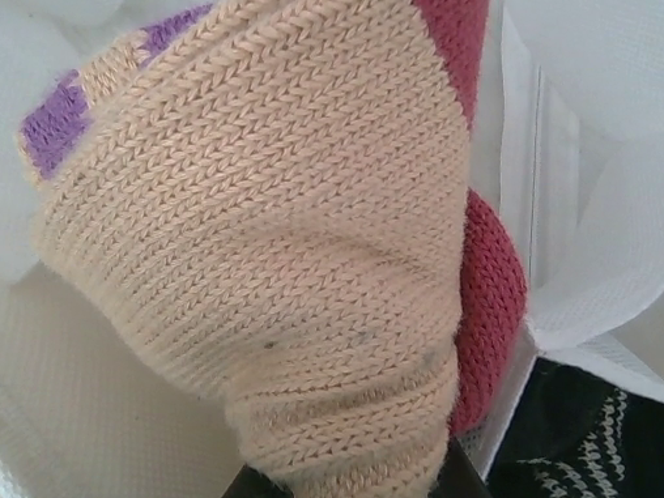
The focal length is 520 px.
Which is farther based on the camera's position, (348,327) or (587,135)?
(587,135)

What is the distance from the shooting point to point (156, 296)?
6.5 centimetres

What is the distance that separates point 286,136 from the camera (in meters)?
0.06

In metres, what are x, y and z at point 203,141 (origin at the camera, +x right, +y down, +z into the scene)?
(-0.015, -0.013, 0.062)

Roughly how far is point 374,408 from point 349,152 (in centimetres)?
3.2

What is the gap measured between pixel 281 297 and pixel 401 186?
0.070 ft

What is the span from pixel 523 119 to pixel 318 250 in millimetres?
131

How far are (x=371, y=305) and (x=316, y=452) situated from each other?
0.02 m

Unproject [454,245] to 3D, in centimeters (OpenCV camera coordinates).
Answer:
(1.7, -0.1, 7.2)

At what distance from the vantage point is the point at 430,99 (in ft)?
0.22

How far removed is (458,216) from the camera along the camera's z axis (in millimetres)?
72

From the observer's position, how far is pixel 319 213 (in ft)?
0.21

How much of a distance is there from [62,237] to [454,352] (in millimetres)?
54

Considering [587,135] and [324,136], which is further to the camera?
[587,135]

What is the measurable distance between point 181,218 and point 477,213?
0.05 meters

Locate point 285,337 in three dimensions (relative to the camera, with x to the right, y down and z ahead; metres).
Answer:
(-0.006, 0.011, 0.065)

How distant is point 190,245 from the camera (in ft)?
0.21

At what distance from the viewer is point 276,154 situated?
6.3 centimetres

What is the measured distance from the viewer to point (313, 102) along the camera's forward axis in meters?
0.06

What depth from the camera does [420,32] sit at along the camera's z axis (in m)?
0.06
